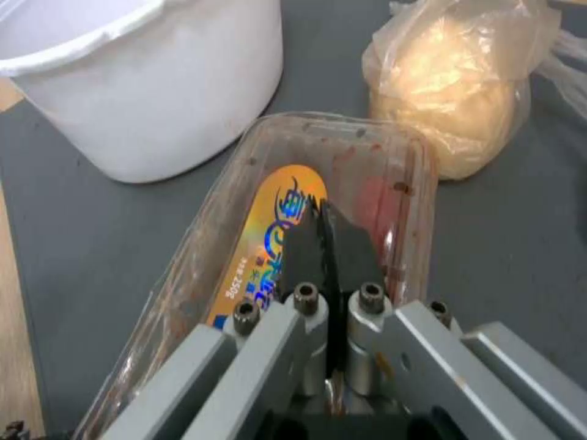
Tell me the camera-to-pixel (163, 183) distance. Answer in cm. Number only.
22.0
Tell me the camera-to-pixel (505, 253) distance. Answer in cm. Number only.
14.0
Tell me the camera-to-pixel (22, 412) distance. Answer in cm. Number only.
16.2
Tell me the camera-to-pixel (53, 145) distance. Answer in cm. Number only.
27.3
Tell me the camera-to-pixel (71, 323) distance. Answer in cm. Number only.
17.9
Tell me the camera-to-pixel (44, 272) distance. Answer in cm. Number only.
20.4
